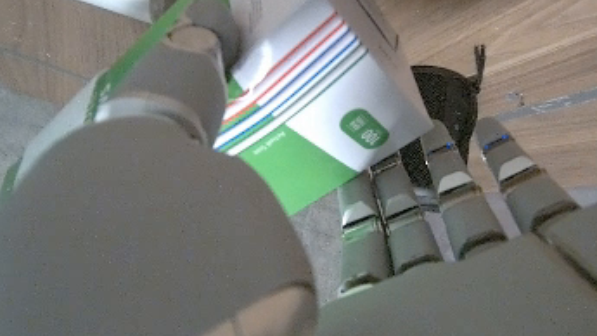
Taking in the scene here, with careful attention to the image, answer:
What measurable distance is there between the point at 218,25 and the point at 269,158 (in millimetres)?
45

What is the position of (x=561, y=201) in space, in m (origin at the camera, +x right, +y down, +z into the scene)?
(0.074, 0.009, 0.098)

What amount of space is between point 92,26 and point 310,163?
34.3 cm

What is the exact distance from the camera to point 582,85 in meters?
0.27

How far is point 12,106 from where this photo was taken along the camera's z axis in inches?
28.73

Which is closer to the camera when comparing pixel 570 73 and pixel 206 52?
pixel 206 52

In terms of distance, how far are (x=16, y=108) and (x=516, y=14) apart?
2.560 feet

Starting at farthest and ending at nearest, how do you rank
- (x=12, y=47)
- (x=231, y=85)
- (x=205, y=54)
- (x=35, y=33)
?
(x=12, y=47) > (x=35, y=33) > (x=231, y=85) > (x=205, y=54)

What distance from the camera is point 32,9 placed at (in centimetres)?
40.1

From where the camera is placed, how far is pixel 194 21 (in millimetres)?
103

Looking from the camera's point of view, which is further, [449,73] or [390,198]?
[449,73]

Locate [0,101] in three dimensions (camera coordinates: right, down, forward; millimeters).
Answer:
(-473, -100, 725)

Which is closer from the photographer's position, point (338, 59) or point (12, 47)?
point (338, 59)

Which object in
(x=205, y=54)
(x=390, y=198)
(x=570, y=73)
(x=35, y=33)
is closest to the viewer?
(x=205, y=54)

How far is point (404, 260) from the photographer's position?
11.7cm

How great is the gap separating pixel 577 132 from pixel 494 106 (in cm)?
9.4

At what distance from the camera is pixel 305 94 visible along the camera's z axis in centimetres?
11.7

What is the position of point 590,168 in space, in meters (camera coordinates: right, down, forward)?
(0.363, 0.001, 0.425)

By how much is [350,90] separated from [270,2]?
0.03m

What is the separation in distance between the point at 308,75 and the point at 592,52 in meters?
0.23

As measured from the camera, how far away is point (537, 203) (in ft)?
0.33

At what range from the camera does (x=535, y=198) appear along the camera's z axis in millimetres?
103

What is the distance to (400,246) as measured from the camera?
0.400 feet
